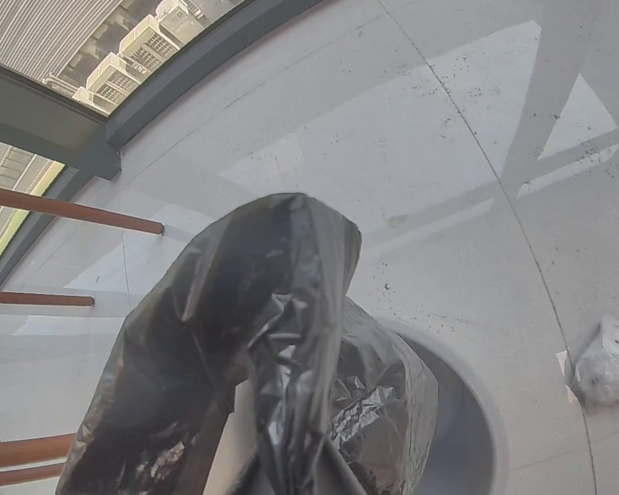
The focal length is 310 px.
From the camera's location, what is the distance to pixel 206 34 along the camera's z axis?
662 mm

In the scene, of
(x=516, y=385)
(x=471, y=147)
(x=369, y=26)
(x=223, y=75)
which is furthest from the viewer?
(x=223, y=75)

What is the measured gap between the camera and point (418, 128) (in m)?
0.48

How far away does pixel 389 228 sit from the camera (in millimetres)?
472

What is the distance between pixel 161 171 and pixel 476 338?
0.74 metres

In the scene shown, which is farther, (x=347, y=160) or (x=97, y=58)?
(x=97, y=58)

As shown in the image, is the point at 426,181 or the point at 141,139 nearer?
the point at 426,181

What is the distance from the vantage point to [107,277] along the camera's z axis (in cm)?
75.5

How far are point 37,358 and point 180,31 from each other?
47.09 inches

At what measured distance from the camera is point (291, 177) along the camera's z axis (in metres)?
0.56

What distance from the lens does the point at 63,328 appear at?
2.729 feet

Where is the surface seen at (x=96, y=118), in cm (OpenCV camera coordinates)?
(-61.5, -38.6, 78.0)

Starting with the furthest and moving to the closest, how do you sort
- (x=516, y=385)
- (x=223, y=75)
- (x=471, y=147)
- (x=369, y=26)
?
(x=223, y=75) > (x=369, y=26) > (x=471, y=147) > (x=516, y=385)

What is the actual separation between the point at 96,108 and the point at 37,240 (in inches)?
25.81

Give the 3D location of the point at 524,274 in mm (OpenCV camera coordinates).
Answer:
(293, 33, 381)

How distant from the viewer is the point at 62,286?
86.9cm

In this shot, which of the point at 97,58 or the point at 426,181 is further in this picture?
the point at 97,58

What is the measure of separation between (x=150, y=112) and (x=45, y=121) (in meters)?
0.29

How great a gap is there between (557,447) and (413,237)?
368mm

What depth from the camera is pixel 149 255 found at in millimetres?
691

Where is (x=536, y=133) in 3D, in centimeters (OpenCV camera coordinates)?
(33.7, -17.4, 40.2)

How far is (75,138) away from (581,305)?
1140 millimetres

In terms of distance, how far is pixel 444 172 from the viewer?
1.480 feet
